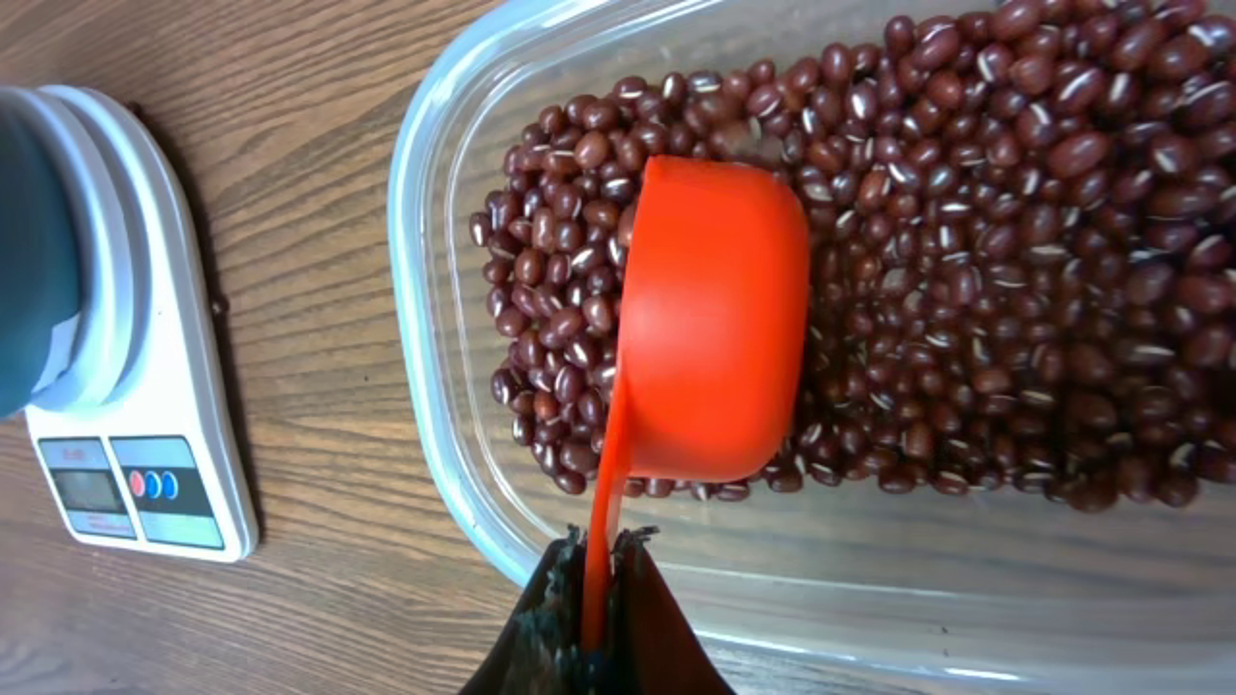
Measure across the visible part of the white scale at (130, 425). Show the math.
Actual size ~ 21.5 cm
Edges: (58, 87), (159, 553)
Apparent size = sqrt((159 - 58)**2 + (553 - 87)**2) = 477 px
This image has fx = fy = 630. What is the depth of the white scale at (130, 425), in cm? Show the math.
Depth = focal length * actual size / apparent size = 630 * 21.5 / 477 = 28.4 cm
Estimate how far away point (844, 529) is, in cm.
16.7
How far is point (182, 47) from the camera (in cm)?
26.7
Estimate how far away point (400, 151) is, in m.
0.121
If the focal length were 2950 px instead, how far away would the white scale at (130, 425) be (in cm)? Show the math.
Depth = focal length * actual size / apparent size = 2950 * 21.5 / 477 = 133.0 cm
